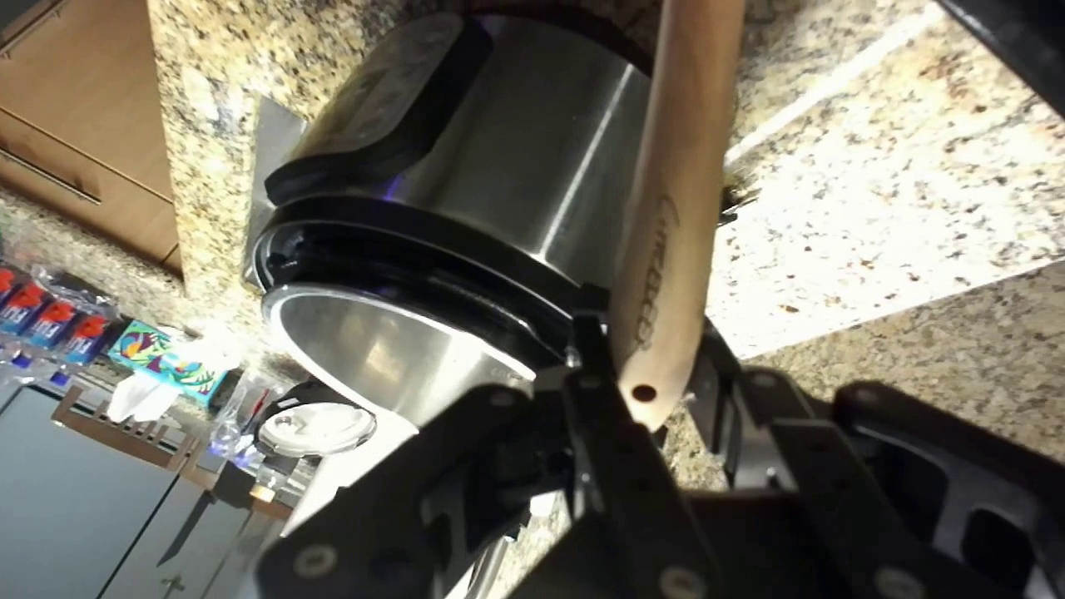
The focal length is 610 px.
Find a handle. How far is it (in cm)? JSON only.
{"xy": [663, 275], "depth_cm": 14.5}
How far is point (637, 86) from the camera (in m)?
0.319
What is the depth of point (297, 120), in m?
0.545
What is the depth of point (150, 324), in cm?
135.4
